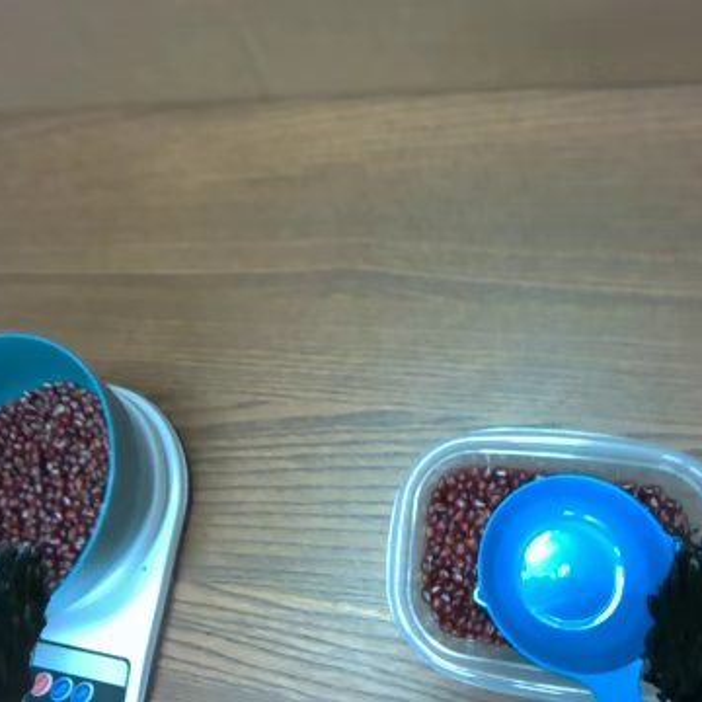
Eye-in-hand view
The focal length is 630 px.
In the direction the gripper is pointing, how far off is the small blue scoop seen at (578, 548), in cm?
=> 16.8 centimetres or so.
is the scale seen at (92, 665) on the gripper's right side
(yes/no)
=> no
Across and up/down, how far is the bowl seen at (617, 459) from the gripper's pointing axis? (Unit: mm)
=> The gripper should go 123 millimetres to the right and 103 millimetres down.
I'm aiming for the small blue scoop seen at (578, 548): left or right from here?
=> Right!
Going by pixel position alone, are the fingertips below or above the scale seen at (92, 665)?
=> The fingertips appear above the scale seen at (92, 665) in the shot.
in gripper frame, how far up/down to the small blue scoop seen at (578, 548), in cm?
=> Move 14.5 centimetres down.
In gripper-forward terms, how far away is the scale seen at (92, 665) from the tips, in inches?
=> 7.3 inches from the fingertips.
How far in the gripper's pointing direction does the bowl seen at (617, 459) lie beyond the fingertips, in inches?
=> About 7.2 inches along the axis.
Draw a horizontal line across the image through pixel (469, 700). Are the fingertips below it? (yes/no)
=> No.
